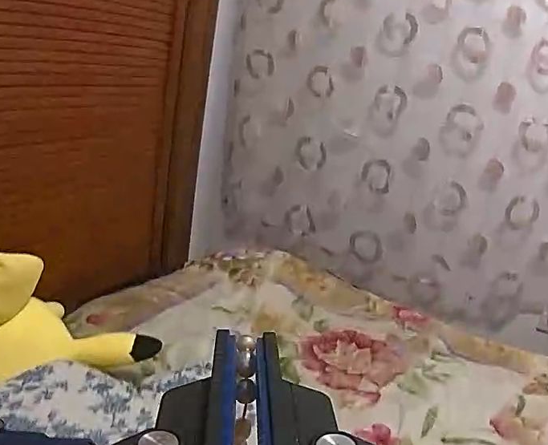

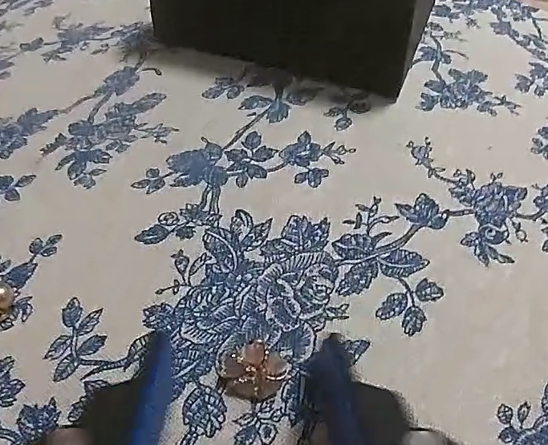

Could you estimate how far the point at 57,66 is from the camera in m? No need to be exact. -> 0.2 m
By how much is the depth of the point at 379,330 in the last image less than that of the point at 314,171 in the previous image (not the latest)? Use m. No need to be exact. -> 2.1 m
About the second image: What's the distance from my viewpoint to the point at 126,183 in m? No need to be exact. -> 0.2 m
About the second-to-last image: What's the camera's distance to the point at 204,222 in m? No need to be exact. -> 2.5 m
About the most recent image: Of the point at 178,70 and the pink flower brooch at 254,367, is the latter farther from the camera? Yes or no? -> no
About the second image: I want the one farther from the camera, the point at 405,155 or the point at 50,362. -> the point at 405,155
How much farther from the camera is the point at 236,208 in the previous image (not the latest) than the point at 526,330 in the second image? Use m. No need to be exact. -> 2.3 m
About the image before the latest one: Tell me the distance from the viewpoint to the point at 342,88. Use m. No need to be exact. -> 2.1 m
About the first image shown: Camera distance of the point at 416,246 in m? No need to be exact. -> 2.1 m
